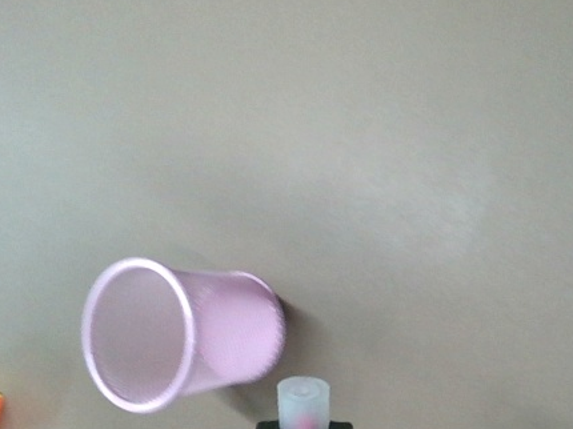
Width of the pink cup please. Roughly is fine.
7 centimeters
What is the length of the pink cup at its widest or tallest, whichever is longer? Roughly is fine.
13 centimeters
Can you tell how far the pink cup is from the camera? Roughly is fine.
38 centimeters
